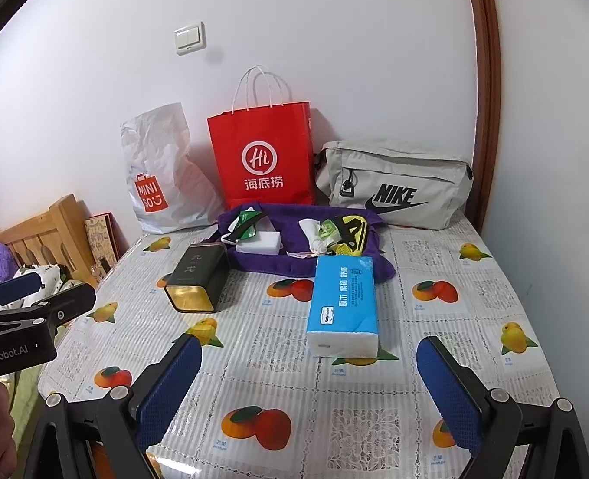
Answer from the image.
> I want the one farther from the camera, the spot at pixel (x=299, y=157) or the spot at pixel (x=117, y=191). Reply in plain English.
Comparing the spot at pixel (x=299, y=157) with the spot at pixel (x=117, y=191), the object at greater depth is the spot at pixel (x=117, y=191).
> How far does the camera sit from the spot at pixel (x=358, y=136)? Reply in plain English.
The spot at pixel (x=358, y=136) sits 26.7 inches from the camera.
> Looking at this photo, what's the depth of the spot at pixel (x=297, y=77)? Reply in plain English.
Seen from the camera, the spot at pixel (x=297, y=77) lies at a depth of 24.0 inches.
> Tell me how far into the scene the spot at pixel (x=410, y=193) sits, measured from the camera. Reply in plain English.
The camera is separated from the spot at pixel (x=410, y=193) by 21.6 inches.
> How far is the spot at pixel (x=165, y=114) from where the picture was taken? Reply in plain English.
The estimated depth of the spot at pixel (x=165, y=114) from the camera is 20.2 inches.
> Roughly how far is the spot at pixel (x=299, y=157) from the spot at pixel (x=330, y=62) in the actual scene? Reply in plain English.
The distance of the spot at pixel (x=299, y=157) from the spot at pixel (x=330, y=62) is about 11.0 inches.
